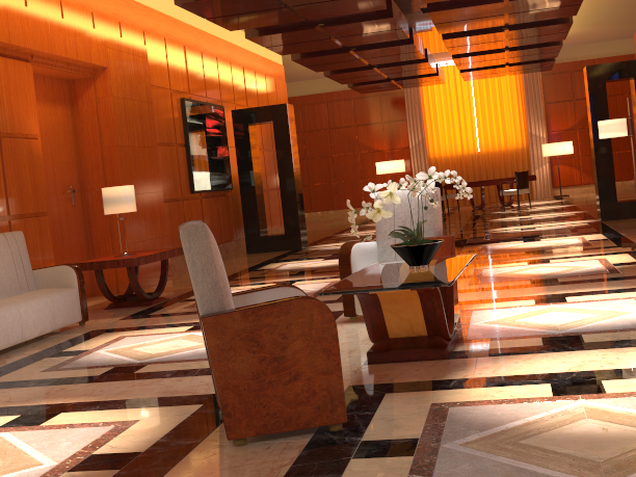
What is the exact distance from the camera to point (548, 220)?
53.2ft

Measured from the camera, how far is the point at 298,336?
154 inches

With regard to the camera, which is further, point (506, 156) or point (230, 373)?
point (506, 156)

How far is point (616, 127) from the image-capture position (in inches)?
391

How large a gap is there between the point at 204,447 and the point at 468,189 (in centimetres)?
254

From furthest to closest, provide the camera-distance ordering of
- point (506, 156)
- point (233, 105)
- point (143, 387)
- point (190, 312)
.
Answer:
1. point (506, 156)
2. point (233, 105)
3. point (190, 312)
4. point (143, 387)

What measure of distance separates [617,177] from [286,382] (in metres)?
23.4

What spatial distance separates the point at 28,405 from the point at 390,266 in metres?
2.36

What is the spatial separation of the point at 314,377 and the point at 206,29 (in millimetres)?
12454

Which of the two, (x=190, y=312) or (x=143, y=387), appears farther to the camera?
(x=190, y=312)

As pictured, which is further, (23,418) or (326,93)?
(326,93)

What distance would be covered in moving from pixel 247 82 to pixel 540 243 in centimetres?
772

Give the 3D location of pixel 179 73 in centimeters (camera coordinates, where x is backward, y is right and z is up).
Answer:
(-1389, -210, 250)

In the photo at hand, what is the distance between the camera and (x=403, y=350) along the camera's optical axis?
5.35 m

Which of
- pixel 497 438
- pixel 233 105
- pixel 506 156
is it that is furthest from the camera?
pixel 506 156

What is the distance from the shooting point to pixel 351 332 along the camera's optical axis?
6.59m

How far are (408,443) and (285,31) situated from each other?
1016 cm

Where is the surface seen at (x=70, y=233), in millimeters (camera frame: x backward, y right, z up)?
(-10843, -2909, 64)

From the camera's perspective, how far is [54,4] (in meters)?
10.1

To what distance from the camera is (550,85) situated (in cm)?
2579

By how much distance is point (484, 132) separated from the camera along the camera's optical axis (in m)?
26.1

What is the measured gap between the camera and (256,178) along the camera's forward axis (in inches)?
626

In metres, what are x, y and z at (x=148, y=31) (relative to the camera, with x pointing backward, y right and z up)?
(-12.85, -2.38, 2.90)
